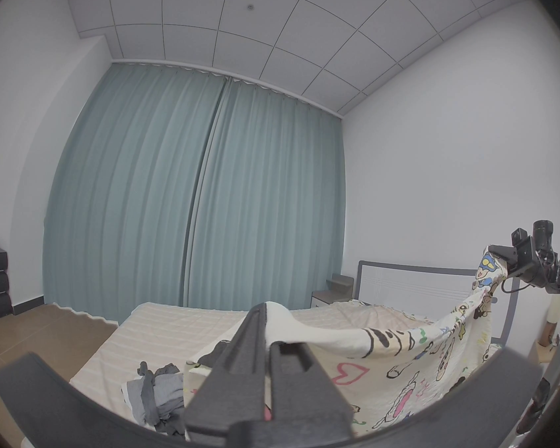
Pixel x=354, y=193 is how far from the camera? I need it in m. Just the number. 2.01
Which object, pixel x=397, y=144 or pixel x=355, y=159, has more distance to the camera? pixel x=355, y=159
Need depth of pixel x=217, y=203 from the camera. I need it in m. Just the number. 1.48
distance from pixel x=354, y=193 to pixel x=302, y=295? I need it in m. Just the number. 1.35
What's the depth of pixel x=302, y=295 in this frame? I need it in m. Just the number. 1.79
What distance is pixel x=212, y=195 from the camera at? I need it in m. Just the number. 1.48
